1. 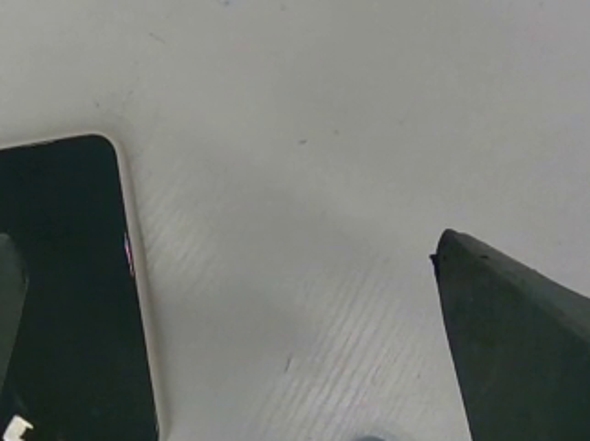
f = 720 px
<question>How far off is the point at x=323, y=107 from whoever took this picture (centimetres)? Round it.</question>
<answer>Roughly 34 cm</answer>
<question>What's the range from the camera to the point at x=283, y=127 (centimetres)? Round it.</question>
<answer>Roughly 34 cm</answer>
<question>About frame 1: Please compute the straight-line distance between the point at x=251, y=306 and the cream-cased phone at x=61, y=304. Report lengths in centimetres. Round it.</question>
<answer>Roughly 9 cm</answer>
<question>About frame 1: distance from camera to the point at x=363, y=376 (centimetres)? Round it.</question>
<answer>Roughly 33 cm</answer>
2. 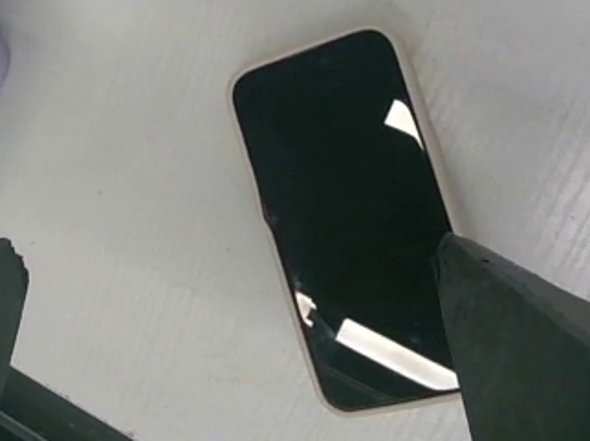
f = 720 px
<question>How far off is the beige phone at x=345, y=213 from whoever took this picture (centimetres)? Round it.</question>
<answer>Roughly 29 cm</answer>
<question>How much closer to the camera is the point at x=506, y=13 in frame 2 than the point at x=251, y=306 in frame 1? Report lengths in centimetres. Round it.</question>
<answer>6 cm</answer>
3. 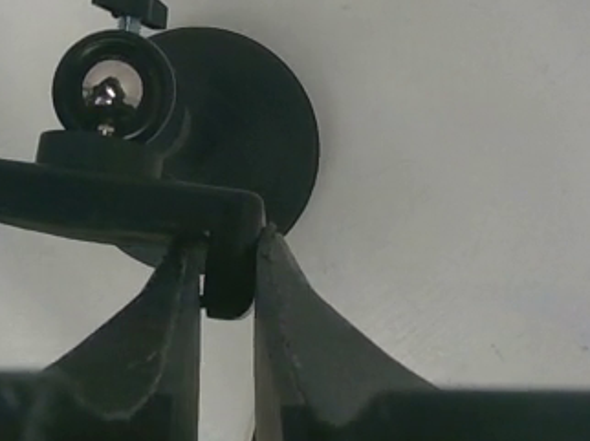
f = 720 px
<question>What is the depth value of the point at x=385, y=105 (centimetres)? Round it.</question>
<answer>Roughly 33 cm</answer>
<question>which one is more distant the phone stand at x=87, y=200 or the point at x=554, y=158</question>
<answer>The point at x=554, y=158</answer>
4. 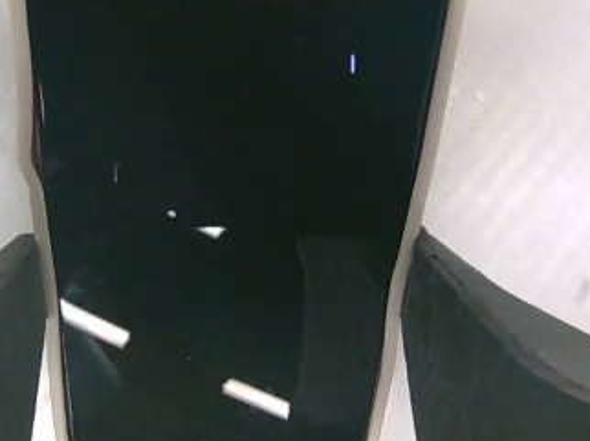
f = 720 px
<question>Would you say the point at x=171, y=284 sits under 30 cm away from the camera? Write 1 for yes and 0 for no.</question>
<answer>1</answer>
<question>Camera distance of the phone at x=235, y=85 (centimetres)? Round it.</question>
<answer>Roughly 12 cm</answer>
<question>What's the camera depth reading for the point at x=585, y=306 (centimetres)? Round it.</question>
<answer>Roughly 18 cm</answer>
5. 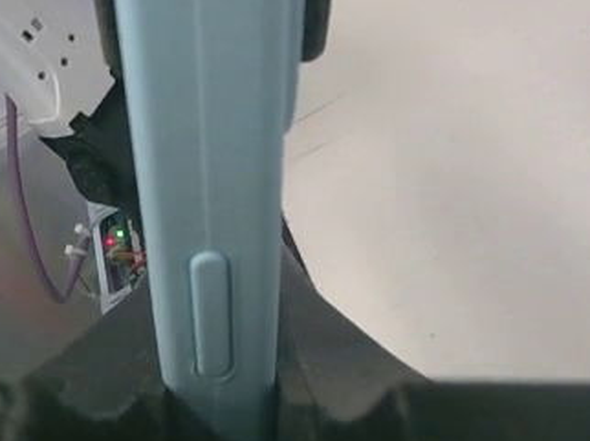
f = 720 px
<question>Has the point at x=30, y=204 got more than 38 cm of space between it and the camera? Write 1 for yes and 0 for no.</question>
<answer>1</answer>
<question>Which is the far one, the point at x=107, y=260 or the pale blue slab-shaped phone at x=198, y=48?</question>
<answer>The point at x=107, y=260</answer>
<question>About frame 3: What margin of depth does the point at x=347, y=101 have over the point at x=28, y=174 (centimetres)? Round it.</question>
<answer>Roughly 19 cm</answer>
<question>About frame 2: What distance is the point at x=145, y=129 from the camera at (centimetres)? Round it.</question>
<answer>Roughly 32 cm</answer>
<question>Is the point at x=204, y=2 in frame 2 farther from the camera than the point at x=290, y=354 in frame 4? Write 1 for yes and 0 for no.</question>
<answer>1</answer>
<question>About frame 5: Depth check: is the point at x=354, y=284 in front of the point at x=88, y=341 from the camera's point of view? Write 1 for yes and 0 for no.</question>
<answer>0</answer>
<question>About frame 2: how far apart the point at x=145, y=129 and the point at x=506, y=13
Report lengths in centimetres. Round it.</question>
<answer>Roughly 16 cm</answer>
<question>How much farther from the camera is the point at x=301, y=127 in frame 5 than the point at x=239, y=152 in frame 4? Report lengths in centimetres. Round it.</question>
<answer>47 cm</answer>
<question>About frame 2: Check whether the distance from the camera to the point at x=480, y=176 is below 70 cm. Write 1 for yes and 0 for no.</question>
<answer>1</answer>
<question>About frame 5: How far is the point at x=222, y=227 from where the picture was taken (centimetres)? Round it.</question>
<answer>Roughly 7 cm</answer>
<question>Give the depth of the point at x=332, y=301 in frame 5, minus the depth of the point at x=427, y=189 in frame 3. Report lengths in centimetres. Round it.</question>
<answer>16 cm</answer>
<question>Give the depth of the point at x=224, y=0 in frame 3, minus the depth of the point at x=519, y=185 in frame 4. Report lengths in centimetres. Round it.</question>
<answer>16 cm</answer>
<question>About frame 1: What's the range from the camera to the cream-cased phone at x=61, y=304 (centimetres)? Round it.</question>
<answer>Roughly 31 cm</answer>
